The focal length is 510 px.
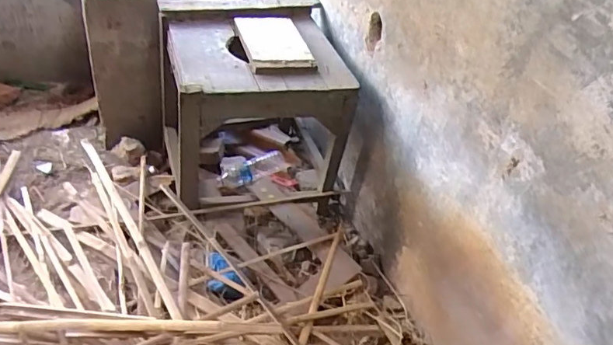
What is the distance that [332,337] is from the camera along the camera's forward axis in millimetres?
1120

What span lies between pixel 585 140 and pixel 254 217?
0.91 m

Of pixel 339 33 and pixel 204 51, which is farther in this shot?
pixel 339 33

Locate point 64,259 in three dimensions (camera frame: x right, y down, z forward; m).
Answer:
(-0.559, 0.202, 1.162)

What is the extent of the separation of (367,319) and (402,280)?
0.14 meters

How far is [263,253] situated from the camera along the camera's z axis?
1289 millimetres

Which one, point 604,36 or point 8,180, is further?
point 8,180

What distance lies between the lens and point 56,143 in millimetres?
1527

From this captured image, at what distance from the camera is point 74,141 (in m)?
1.56

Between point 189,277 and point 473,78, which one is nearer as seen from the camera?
point 473,78

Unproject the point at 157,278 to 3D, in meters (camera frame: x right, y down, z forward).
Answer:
(-0.334, 0.237, 1.128)

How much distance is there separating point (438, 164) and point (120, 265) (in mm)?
763

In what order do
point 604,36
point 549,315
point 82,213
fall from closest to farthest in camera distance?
1. point 604,36
2. point 549,315
3. point 82,213

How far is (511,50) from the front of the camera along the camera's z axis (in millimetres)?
823

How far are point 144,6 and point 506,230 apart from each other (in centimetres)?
102.5

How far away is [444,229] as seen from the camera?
1.04m

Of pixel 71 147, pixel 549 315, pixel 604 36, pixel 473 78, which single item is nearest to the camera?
pixel 604 36

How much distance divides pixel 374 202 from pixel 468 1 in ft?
1.91

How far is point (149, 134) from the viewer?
155.0 cm

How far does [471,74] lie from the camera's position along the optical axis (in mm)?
918

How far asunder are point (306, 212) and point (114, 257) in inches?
20.53

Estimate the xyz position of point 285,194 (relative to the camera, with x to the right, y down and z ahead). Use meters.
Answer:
(-0.058, 0.061, 1.394)

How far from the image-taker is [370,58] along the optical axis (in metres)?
1.26
